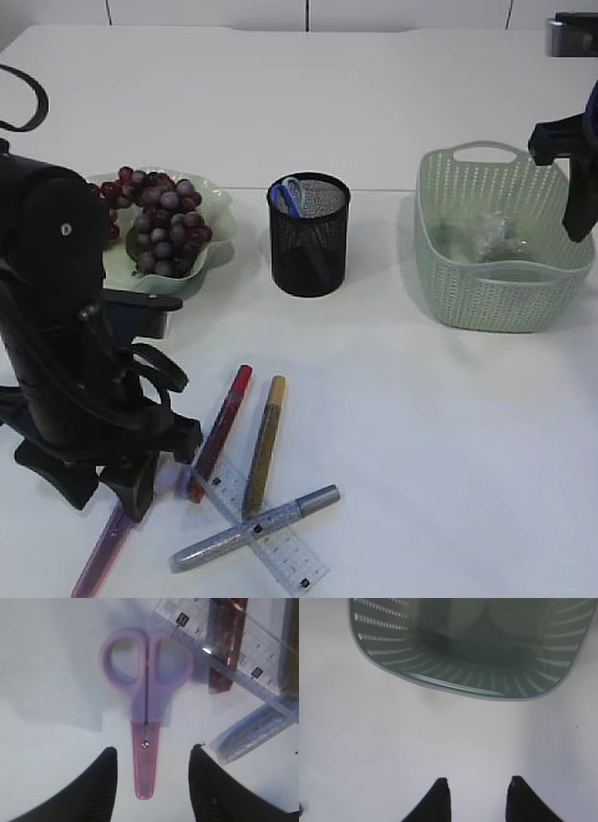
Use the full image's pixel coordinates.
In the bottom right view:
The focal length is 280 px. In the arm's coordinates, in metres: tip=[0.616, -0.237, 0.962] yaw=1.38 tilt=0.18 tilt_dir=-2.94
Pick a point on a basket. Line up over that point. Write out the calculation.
Basket: at (466, 678)
Going straight down, the gripper lands at: (485, 709)
Gap right in the image ≈ -0.015 m
Gap up in the image ≈ 0.034 m
Image right, in the arm's axes = (cos(yaw), sin(yaw)) = (cos(1.38), sin(1.38)) = (0.190, 0.982)
Image up, in the arm's axes = (-sin(yaw), cos(yaw)) = (-0.982, 0.190)
Move = gap right · image right + gap up · image up = -0.015 · (0.190, 0.982) + 0.034 · (-0.982, 0.190) = (-0.036, -0.008) m
Target = tip + move = (0.616, -0.237) + (-0.036, -0.008) = (0.580, -0.245) m
Length of the move = √((-0.036)² + (-0.008)²) = 0.037 m
Lined up before the move (within 0.02 m)? 0.037 ≥ 0.02, so no
